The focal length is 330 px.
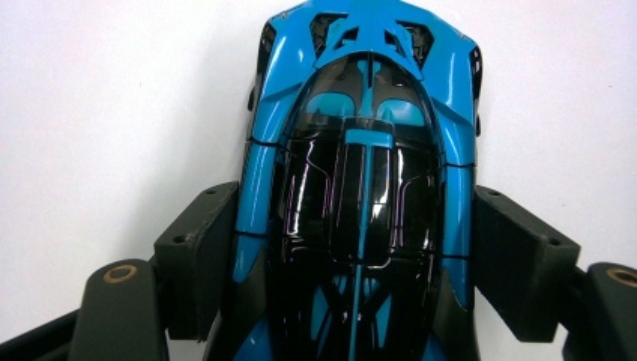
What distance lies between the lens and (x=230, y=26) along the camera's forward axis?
0.13 metres

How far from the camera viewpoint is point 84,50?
4.99 inches

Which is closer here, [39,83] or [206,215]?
[206,215]

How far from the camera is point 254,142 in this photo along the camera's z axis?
0.274ft

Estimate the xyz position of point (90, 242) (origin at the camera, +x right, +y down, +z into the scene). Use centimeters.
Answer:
(-7.8, 2.1, 11.1)

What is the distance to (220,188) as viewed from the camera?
8.5cm

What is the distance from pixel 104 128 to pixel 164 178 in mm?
31

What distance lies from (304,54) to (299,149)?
0.03m

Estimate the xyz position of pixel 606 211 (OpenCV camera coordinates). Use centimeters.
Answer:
(9.9, 1.1, 11.2)

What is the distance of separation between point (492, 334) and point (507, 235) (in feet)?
0.17

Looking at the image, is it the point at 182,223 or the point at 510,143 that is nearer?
the point at 182,223

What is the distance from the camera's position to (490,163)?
11.6 centimetres

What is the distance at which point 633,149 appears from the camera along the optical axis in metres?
0.12

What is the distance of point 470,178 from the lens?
8.2 cm

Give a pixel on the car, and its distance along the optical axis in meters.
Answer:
[361, 173], 0.077 meters

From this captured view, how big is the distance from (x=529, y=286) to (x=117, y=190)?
0.12 metres

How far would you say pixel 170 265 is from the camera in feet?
0.21

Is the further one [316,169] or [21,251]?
[21,251]
